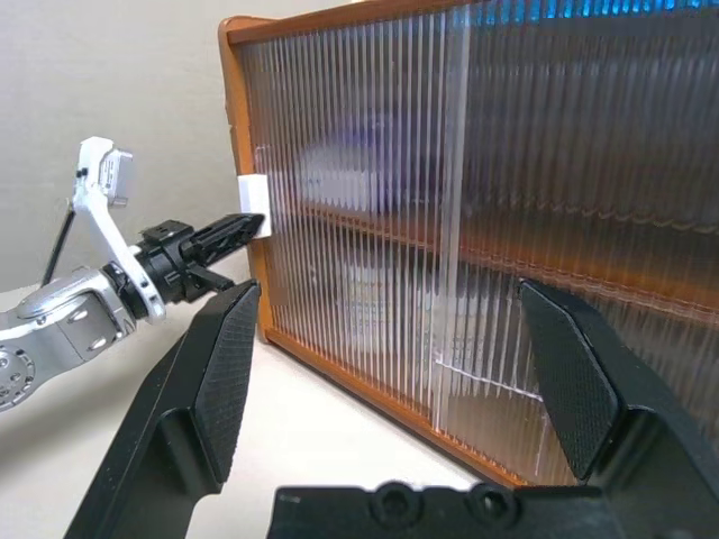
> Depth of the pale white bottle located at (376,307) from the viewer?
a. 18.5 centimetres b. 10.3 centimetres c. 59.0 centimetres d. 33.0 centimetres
d. 33.0 centimetres
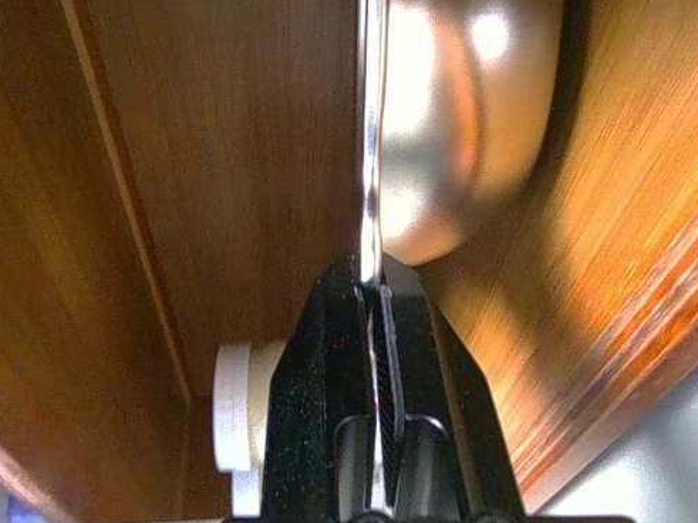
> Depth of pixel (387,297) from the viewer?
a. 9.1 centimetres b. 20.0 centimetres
a. 9.1 centimetres
